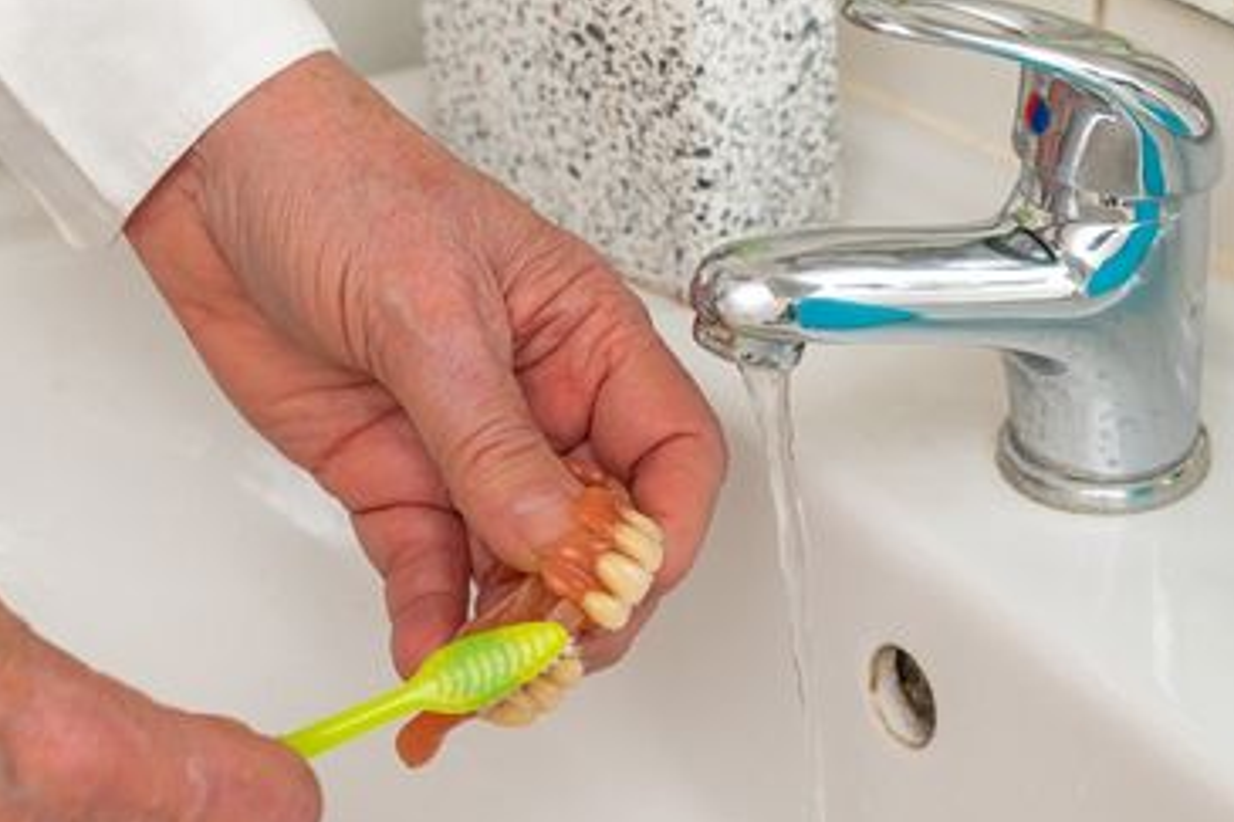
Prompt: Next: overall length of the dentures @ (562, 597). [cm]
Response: Roughly 7.7 cm at its longest.

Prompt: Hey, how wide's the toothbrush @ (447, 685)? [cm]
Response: Looks like 1.5 cm.

